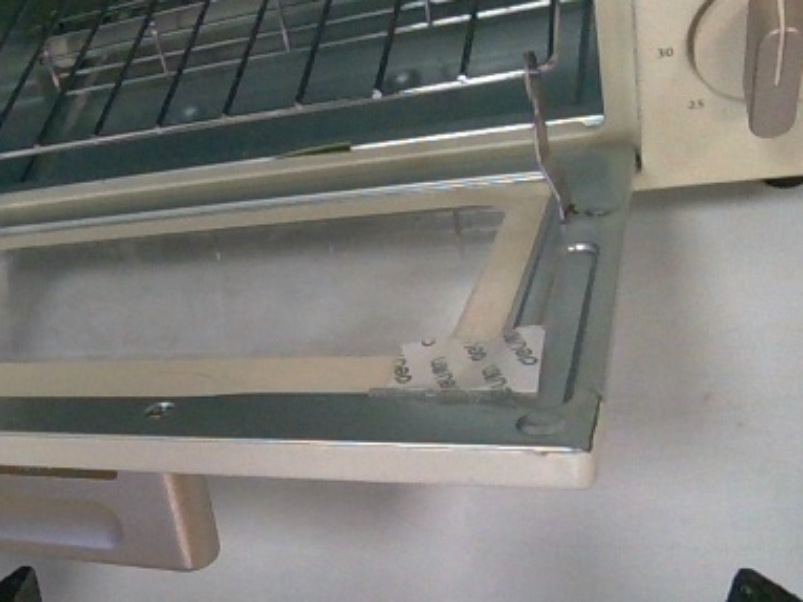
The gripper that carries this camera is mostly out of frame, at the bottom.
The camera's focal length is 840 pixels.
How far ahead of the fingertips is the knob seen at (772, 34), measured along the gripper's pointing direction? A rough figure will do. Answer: 13 centimeters
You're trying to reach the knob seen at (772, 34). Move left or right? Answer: right
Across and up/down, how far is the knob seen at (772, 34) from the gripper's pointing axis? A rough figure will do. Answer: 10 centimeters to the right / 5 centimeters up
